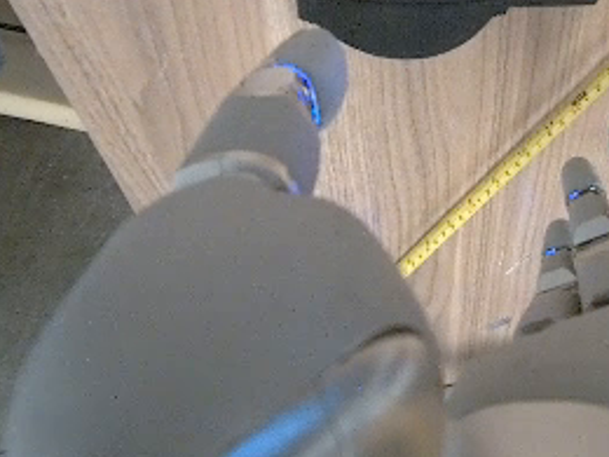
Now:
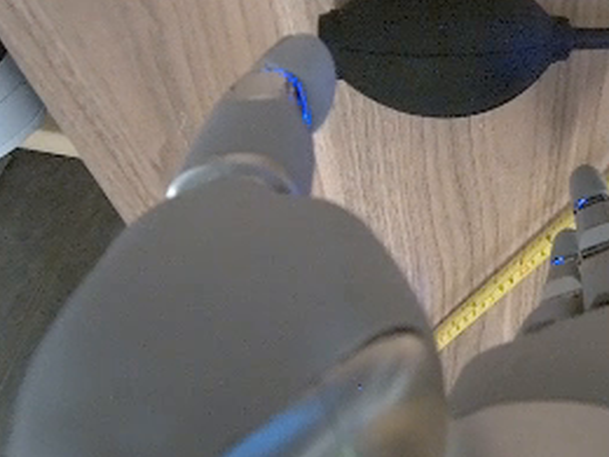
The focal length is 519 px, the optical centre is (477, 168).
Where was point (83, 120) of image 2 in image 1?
[70, 59]
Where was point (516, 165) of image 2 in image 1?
[465, 112]
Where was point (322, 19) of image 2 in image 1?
out of view
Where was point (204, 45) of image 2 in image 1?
out of view
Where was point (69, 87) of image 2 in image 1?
[59, 28]
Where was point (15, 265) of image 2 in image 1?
out of view
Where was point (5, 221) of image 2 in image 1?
out of view
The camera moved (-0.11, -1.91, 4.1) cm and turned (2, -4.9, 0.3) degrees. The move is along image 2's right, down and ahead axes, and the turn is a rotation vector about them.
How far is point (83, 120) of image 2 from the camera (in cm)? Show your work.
Match in image 1: (70, 59)
Lens distortion: small, but non-square pixels can throw off triangulation
Depth ≈ 23.3 cm
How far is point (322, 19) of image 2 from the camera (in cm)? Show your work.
Match in image 1: out of view, so can't triangulate
Depth ≈ 18.3 cm
